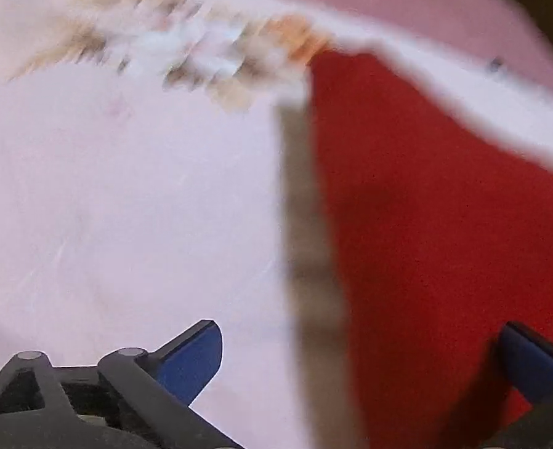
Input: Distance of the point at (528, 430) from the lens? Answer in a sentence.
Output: The point at (528, 430) lies at roughly 6.2 cm from the camera.
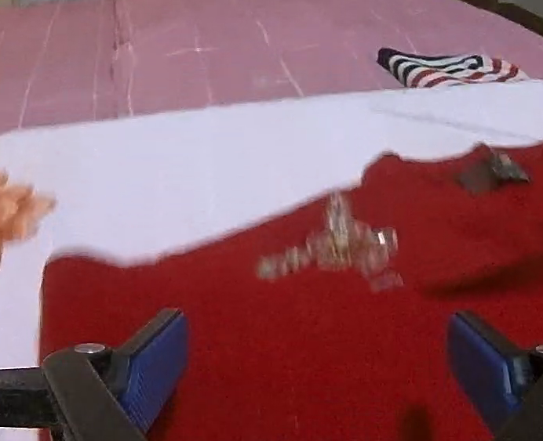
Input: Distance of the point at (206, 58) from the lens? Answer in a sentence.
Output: The point at (206, 58) lies at roughly 108.7 cm from the camera.
